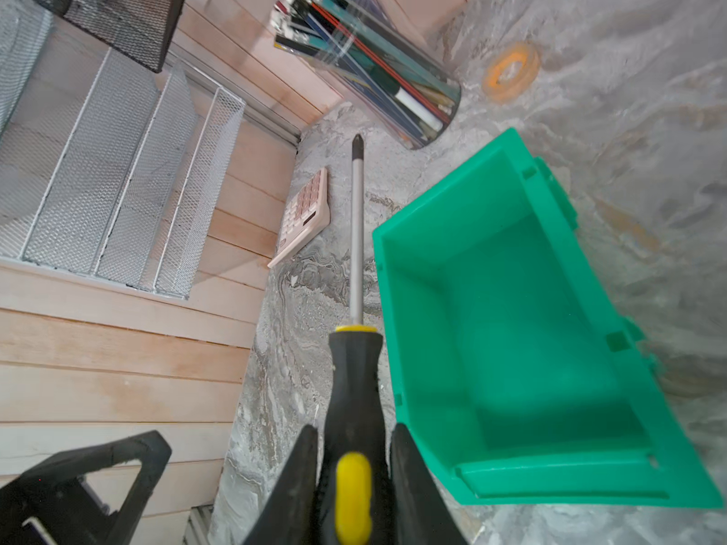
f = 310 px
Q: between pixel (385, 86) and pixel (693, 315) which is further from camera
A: pixel (385, 86)
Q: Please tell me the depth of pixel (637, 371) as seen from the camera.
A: about 11.8 centimeters
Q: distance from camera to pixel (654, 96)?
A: about 20.4 centimeters
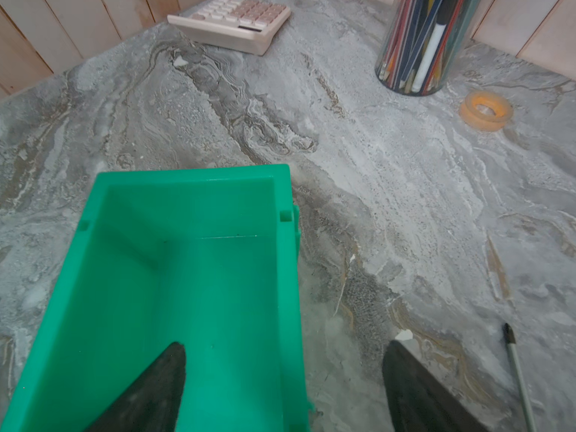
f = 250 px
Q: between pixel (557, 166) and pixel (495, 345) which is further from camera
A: pixel (557, 166)
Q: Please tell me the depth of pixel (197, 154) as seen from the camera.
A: about 26.4 centimeters
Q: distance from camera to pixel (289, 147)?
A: about 26.7 centimeters
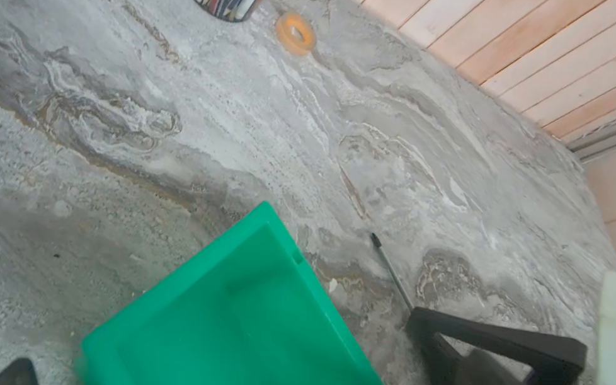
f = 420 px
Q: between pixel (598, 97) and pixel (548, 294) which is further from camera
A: pixel (598, 97)
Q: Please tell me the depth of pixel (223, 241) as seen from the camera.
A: about 22.8 centimeters
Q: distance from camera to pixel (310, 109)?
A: about 43.0 centimeters
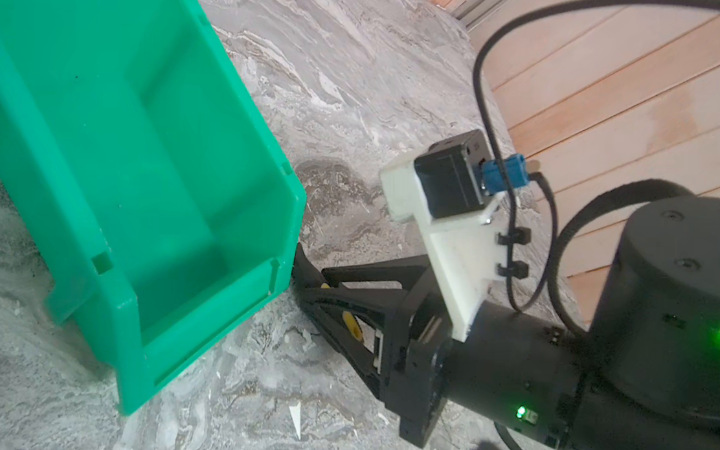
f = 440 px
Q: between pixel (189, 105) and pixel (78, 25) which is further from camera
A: pixel (189, 105)
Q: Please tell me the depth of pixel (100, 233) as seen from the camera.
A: about 14.3 centimeters
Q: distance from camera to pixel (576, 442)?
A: about 23.4 centimeters
